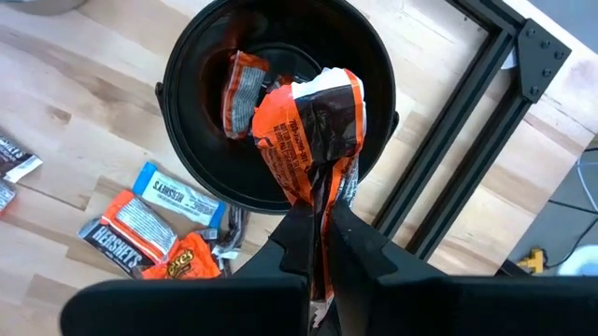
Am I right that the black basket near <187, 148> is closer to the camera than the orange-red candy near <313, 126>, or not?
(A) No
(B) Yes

A

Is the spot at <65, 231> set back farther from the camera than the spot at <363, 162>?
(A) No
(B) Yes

B

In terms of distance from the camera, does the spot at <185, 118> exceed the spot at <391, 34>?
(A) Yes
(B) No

B

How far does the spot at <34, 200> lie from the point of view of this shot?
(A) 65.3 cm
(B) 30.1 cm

B

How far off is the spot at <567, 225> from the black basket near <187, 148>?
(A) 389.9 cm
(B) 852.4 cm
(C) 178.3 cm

C

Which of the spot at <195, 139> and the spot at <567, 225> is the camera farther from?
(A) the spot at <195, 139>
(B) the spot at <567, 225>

B

